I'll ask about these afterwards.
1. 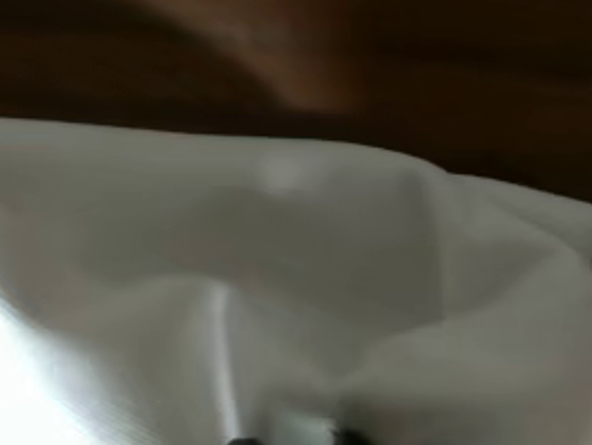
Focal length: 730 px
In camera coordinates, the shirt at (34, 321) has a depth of 14 centimetres.
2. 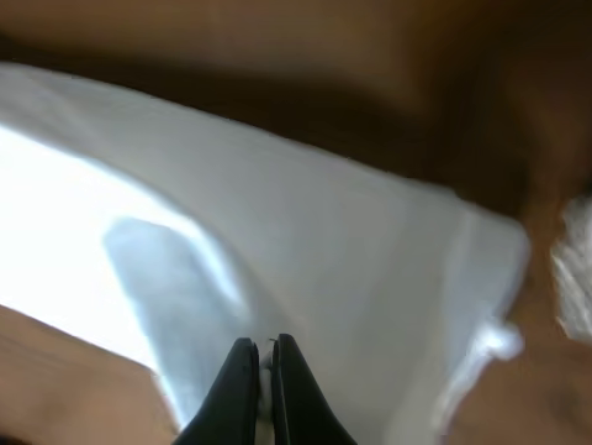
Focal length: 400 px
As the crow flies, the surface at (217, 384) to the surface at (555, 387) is 20 centimetres.
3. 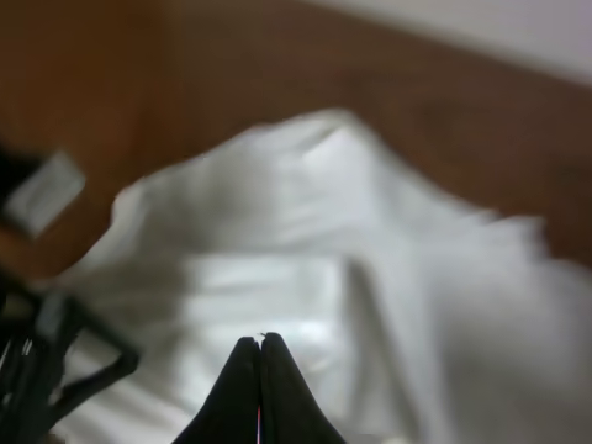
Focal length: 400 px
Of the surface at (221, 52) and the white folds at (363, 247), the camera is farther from the surface at (221, 52).
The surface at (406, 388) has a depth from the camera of 23 centimetres.
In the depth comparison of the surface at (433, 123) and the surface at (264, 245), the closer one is the surface at (264, 245).
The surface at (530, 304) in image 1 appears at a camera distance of 13 centimetres.
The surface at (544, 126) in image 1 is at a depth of 13 centimetres.
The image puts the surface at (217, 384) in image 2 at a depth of 7 centimetres.
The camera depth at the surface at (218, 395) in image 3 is 6 centimetres.
